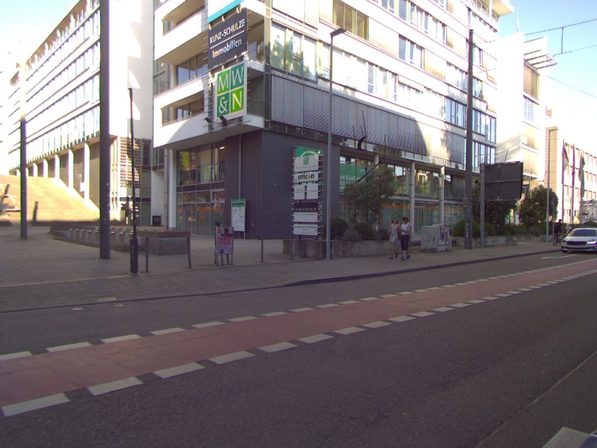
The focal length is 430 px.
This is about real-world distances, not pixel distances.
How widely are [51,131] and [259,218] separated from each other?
42.3 m

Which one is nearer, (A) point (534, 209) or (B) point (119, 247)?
(B) point (119, 247)

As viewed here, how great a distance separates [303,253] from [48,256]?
9476 mm

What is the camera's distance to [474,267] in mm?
16268

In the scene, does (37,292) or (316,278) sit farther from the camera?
(316,278)

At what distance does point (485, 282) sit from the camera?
12.0 m

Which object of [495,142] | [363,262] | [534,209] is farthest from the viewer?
[495,142]

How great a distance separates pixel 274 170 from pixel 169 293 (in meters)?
16.4

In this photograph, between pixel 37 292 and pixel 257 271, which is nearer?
pixel 37 292

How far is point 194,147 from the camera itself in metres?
31.5

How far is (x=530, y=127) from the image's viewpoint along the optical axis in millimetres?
56042

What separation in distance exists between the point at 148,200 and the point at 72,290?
37.2 meters

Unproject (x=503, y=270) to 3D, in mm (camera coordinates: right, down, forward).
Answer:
(6891, 1522, 15118)

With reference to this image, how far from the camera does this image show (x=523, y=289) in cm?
1063

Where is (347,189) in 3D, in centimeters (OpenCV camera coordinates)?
(228, -159, 2065)

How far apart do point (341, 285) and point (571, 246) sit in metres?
20.9

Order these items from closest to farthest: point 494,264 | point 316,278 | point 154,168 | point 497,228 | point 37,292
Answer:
point 37,292 → point 316,278 → point 494,264 → point 497,228 → point 154,168

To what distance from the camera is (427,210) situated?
137 feet

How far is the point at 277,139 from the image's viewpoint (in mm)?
25429

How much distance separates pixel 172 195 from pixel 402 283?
933 inches

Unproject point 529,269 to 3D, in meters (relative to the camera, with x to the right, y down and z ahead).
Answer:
(7.91, 1.51, 15.45)

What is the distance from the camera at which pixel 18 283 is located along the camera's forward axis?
942cm

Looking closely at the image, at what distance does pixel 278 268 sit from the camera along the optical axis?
44.9 feet
